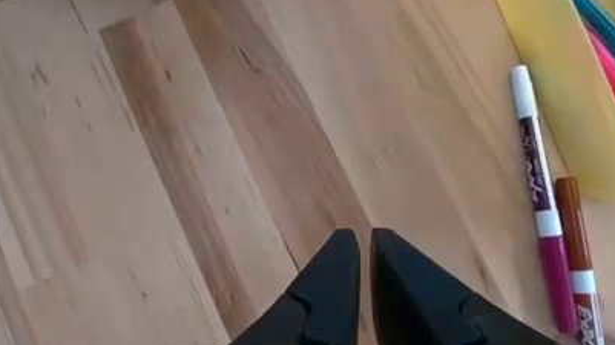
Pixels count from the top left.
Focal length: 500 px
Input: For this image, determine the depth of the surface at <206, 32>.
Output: about 27 cm
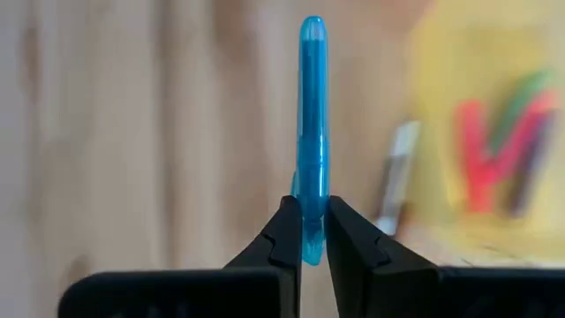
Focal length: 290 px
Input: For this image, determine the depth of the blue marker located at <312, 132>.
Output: about 10 cm
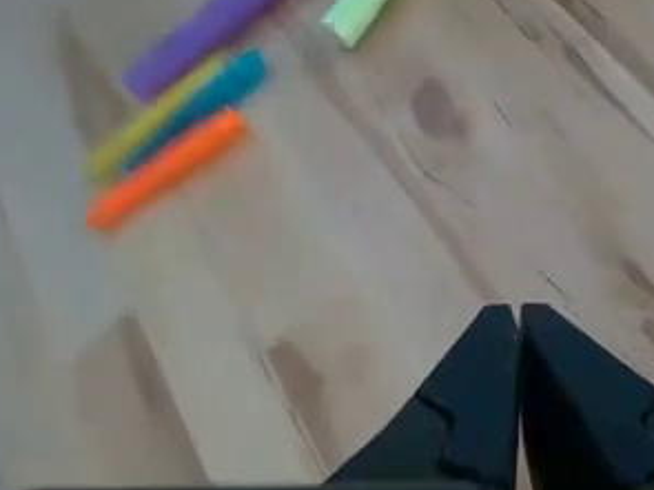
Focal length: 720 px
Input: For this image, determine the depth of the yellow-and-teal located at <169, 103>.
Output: about 35 cm
